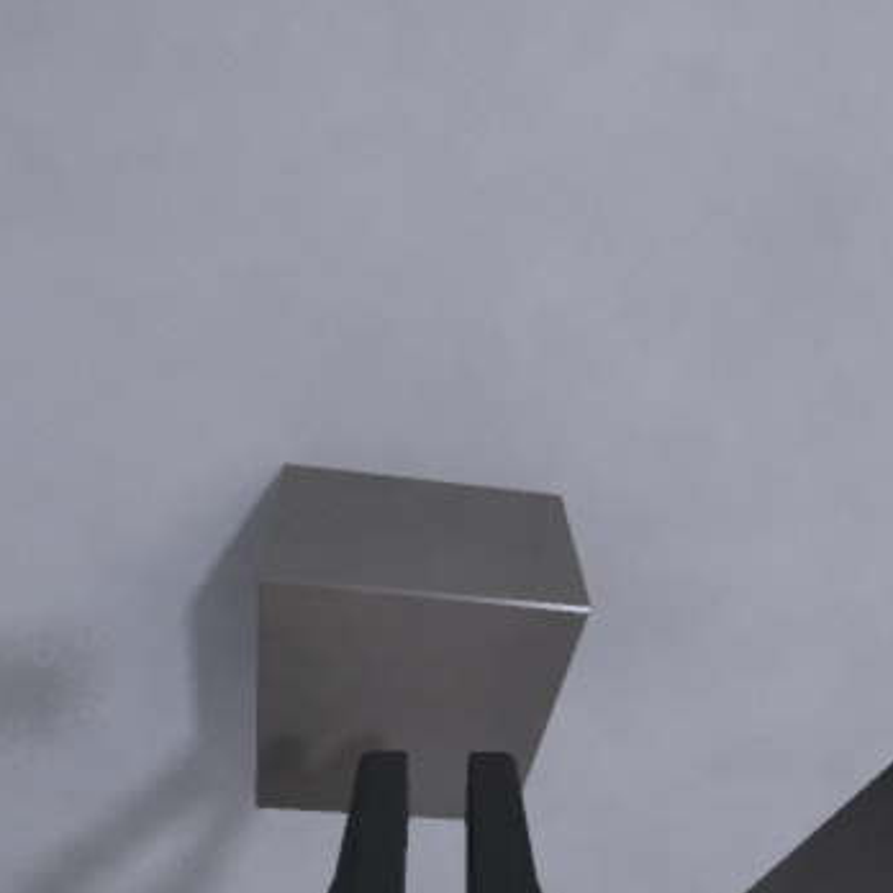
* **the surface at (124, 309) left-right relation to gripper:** Left.
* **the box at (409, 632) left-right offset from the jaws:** 0.3 inches left.
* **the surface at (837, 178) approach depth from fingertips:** 3.2 inches.
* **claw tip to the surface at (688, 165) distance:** 5.1 inches.
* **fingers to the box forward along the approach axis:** 1.4 inches.
